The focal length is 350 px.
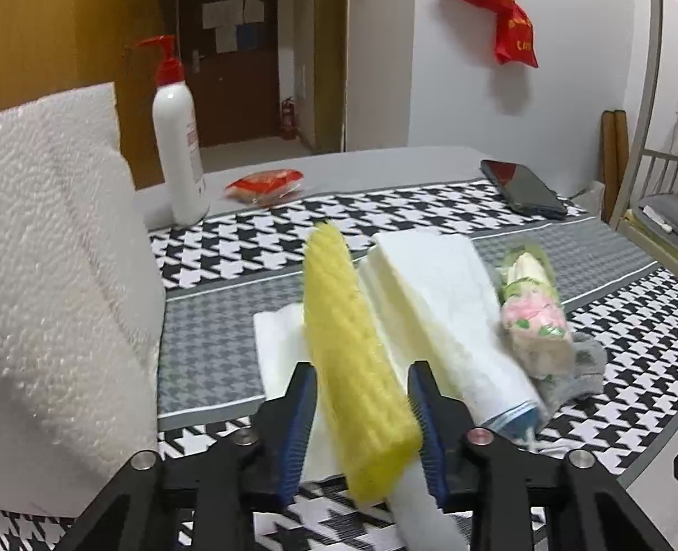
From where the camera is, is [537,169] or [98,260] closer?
[98,260]

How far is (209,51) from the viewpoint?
9.428 ft

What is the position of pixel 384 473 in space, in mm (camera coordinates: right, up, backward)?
(13, -62, -95)

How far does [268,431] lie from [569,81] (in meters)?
2.025

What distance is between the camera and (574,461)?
0.190 feet

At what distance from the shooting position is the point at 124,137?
142.0 centimetres

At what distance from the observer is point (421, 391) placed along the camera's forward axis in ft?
0.319

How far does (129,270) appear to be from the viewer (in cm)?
16.8

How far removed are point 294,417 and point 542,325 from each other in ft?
0.388

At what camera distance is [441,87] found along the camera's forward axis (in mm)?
1206

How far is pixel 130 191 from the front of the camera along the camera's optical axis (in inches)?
7.38

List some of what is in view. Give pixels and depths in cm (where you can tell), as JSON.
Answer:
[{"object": "pump bottle", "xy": [179, 144], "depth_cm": 28.9}, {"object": "phone", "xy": [524, 189], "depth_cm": 38.1}, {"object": "red packet", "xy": [263, 184], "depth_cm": 36.2}, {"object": "big white foam block", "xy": [15, 273]}, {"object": "yellow foam net", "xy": [353, 356]}, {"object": "white foam strip", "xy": [426, 531], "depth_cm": 10.8}]

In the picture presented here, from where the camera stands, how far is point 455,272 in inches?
6.98

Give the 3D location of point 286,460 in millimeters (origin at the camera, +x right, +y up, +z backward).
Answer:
(-13, -43, -72)

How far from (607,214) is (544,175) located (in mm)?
590

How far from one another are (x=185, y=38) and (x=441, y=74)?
3.020 metres

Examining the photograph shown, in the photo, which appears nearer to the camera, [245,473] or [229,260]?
[245,473]

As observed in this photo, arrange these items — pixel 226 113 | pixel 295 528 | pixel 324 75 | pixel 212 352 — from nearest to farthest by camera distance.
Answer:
pixel 295 528
pixel 212 352
pixel 324 75
pixel 226 113
